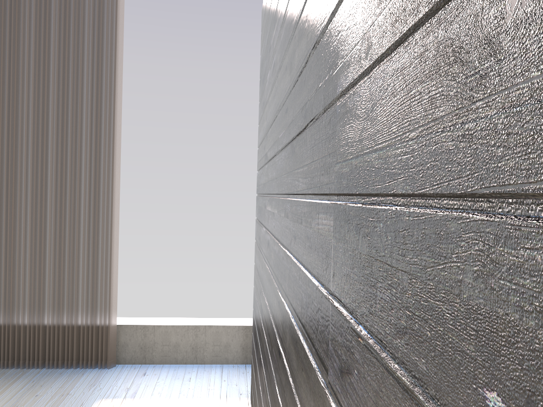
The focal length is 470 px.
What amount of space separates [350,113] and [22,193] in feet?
9.55

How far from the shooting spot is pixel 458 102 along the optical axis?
0.28 meters

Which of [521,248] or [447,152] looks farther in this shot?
[447,152]

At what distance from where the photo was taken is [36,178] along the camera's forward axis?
2.94m

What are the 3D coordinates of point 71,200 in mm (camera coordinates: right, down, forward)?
(-1257, -22, 2961)

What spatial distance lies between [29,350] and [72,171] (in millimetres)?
1155

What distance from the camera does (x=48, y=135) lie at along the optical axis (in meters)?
2.94

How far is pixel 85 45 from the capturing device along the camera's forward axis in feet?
9.69

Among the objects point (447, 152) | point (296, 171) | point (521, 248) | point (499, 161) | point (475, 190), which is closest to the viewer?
point (521, 248)

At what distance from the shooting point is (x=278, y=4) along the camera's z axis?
4.97ft

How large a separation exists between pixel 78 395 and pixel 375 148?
8.82 feet

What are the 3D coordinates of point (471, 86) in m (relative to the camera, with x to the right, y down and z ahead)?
(0.11, -0.07, 0.26)

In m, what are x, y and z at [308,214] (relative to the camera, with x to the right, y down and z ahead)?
(0.06, 0.02, 0.81)

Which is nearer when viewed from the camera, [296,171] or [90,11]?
[296,171]

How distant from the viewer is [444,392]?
285mm

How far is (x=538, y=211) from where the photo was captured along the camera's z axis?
0.69ft

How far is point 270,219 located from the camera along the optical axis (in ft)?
5.28

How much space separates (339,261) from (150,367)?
2.80 m

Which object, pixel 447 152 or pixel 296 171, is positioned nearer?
pixel 447 152

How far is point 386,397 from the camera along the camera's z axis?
0.39m

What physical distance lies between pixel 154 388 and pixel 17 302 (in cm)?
103

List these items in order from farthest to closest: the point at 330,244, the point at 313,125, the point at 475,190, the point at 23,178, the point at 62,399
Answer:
the point at 23,178
the point at 62,399
the point at 313,125
the point at 330,244
the point at 475,190

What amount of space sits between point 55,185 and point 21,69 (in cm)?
74
